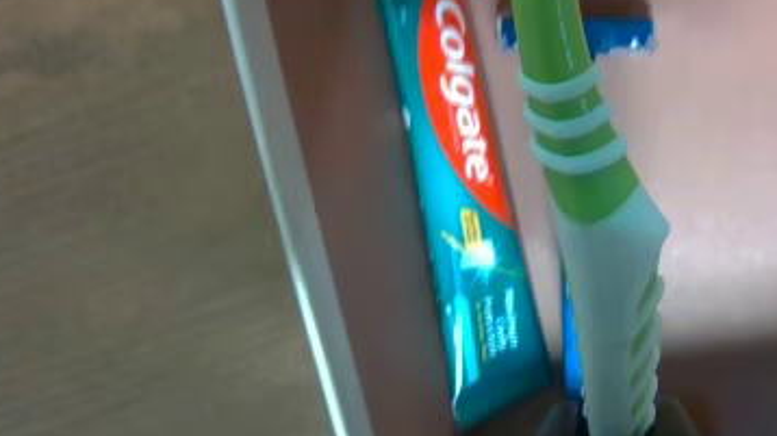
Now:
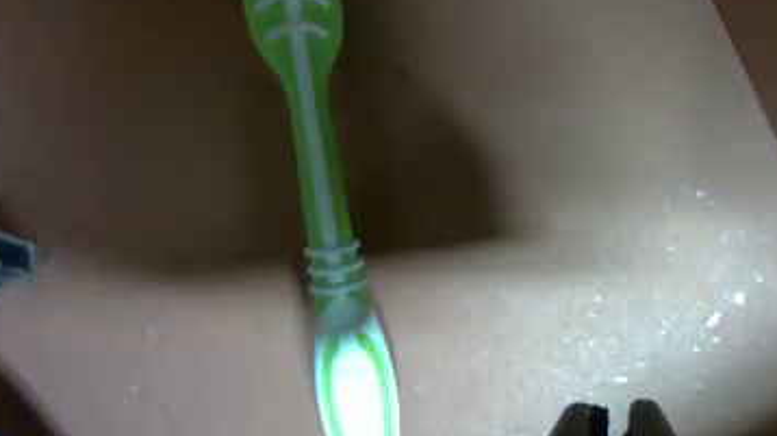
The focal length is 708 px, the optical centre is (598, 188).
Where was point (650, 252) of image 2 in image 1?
out of view
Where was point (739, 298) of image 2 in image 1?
out of view
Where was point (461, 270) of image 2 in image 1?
out of view
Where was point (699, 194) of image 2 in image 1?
out of view
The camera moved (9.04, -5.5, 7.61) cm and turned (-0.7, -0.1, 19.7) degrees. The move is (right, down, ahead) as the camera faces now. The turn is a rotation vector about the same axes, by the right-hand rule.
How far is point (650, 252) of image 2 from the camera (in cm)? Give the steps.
Same point in image 1: out of view, so can't triangulate
Estimated depth ≈ 13.3 cm
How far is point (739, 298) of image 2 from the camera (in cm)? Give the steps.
Same point in image 1: out of view, so can't triangulate
Estimated depth ≈ 13.7 cm
